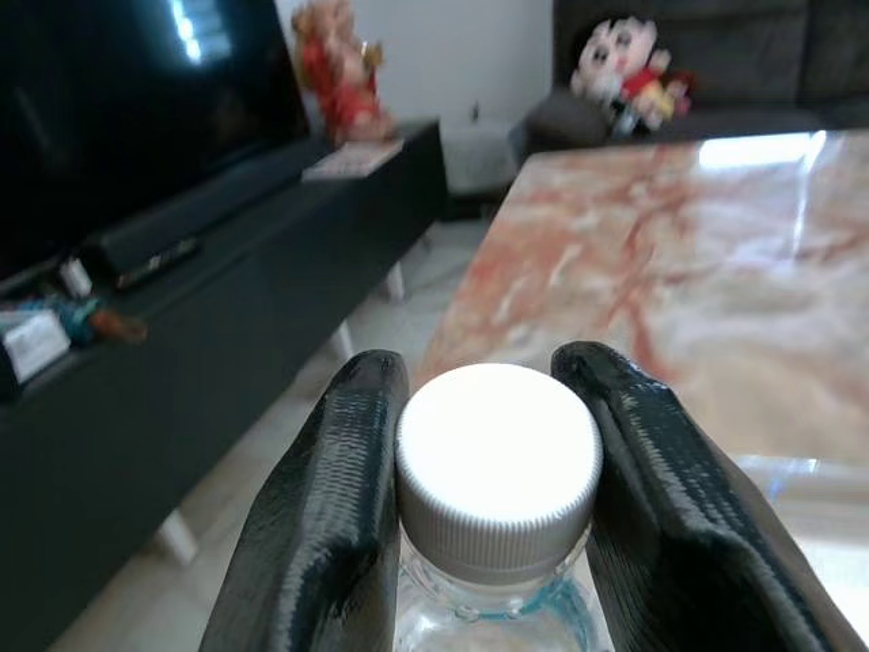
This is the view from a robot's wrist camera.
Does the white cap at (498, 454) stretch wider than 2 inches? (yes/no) No
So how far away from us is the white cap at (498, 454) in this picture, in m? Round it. 0.07 meters
